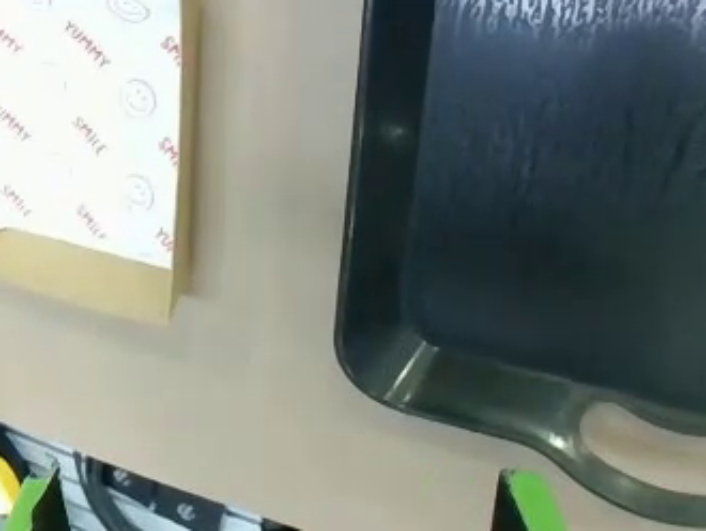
Less than 4.8 in from the camera: is that where the spot at pixel <580, 371> is? Answer yes or no.
=> no
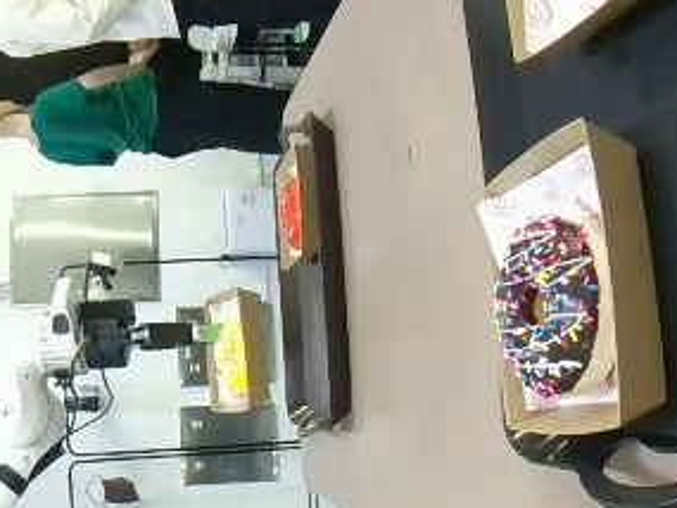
Less than 95 in from the camera: is that where the spot at pixel <307, 231> is? Answer yes or no.
=> yes
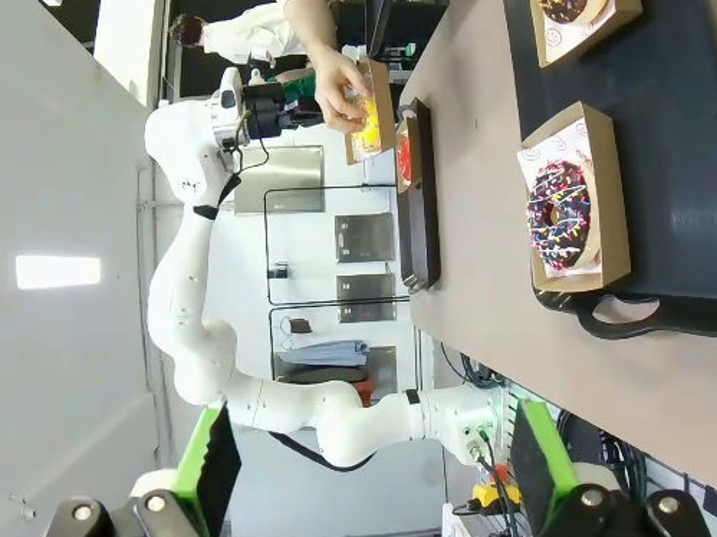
Less than 8.1 in from the camera: is that where the spot at pixel <691, 385> is? Answer yes or no.
=> no
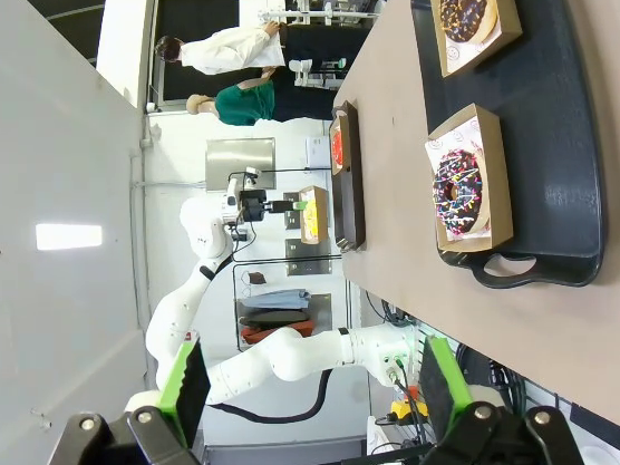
Less than 200 in from the camera: is that where the spot at pixel <87, 333> is? Answer yes or no.
=> yes
